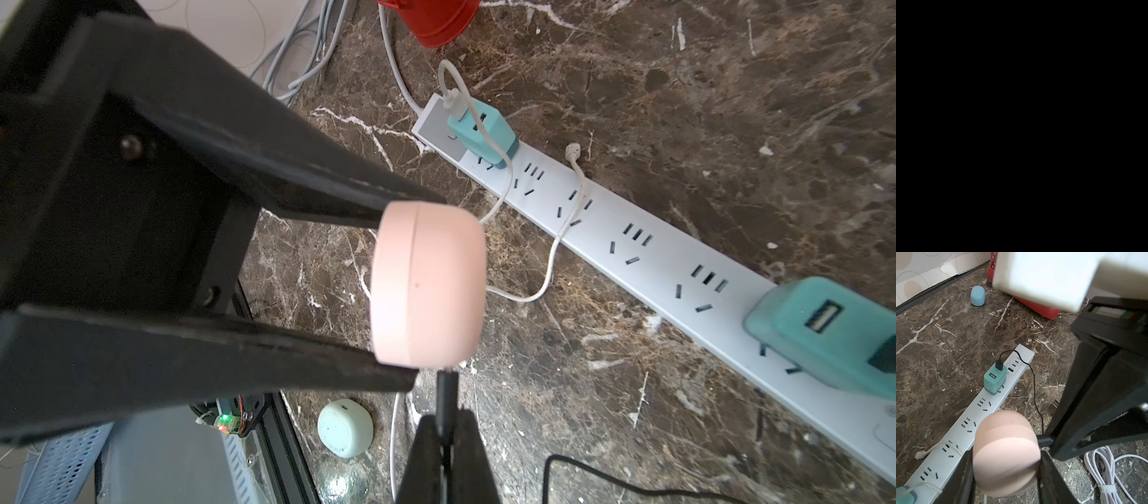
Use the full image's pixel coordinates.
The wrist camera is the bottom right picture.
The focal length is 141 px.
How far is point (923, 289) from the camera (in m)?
0.452
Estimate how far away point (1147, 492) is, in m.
0.253
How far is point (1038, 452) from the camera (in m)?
0.079
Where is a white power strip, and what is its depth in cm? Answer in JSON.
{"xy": [958, 433], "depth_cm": 23.3}
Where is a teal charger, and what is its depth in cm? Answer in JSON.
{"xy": [994, 378], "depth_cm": 23.4}
